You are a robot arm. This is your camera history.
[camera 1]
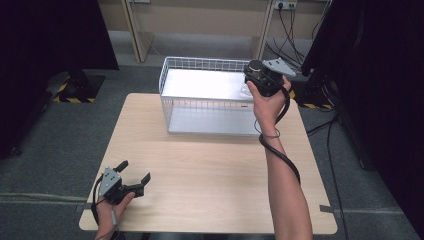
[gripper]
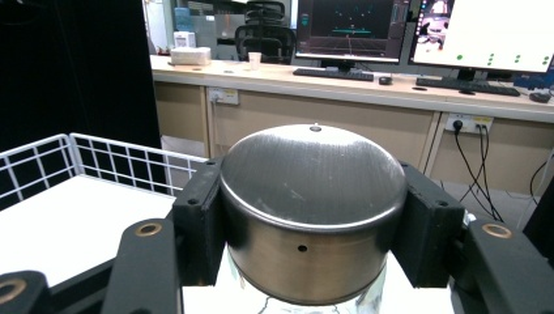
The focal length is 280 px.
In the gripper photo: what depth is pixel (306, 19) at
1.60 metres.
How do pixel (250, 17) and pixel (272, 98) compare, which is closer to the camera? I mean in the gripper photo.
Pixel (272, 98).
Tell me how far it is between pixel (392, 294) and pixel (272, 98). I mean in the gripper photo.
1.36 metres.
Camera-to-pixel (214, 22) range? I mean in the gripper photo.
4.58 metres.
